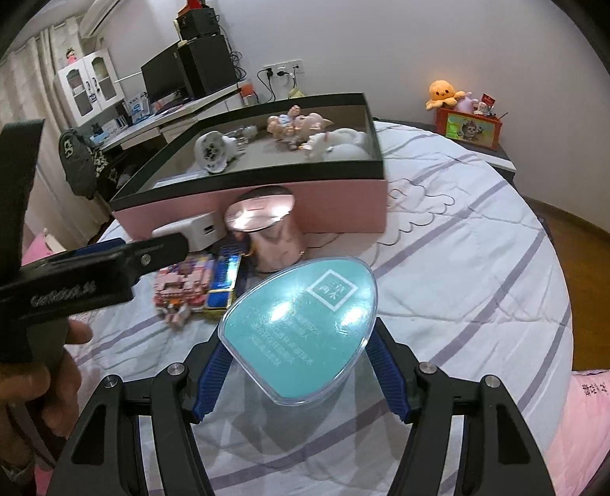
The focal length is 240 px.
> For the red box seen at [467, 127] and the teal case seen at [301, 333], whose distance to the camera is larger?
The red box.
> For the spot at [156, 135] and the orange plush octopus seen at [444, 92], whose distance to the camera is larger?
The spot at [156, 135].
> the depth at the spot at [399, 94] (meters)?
1.015 meters.
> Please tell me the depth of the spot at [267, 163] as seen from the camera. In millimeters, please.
278 millimeters.
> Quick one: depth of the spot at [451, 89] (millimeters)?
767 millimeters.
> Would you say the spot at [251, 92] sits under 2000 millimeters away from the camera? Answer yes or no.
Yes.
